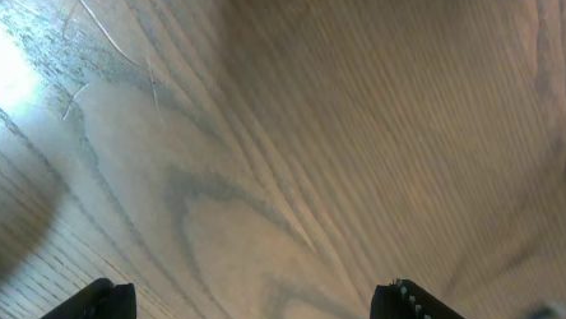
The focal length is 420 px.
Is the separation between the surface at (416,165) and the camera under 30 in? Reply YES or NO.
YES
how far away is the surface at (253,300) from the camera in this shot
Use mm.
It's 285 mm away.
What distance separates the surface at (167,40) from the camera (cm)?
It's about 20.1 cm away.
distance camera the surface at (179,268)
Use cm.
Approximately 25.7 cm.
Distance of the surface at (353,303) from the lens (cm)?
Approximately 31.4 cm.
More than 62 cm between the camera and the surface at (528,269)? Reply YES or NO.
NO
